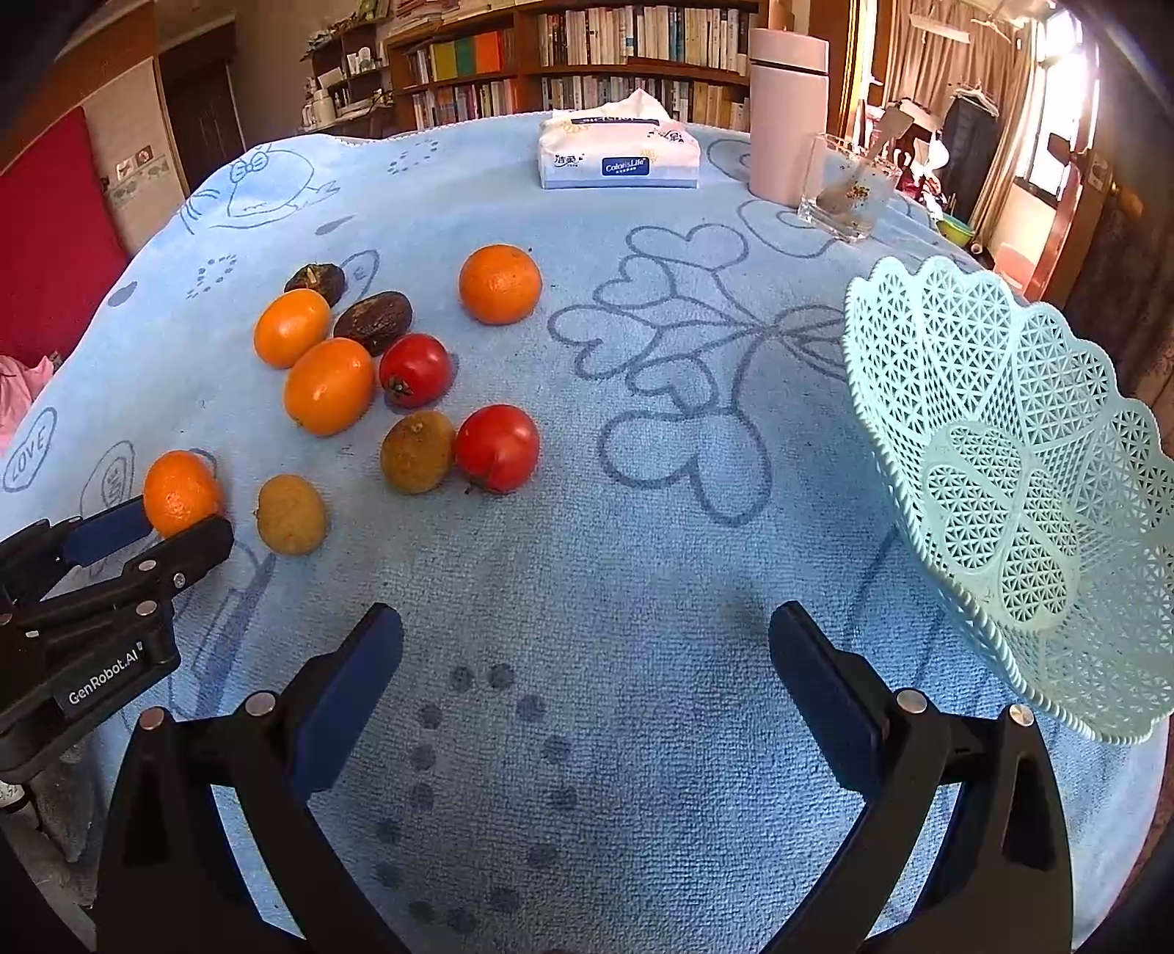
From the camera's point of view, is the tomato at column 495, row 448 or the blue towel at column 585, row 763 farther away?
the tomato
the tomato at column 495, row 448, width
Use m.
0.027 metres
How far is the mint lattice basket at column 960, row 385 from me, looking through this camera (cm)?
15.9 centimetres
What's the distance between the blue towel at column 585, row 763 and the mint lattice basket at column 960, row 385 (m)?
0.226 metres
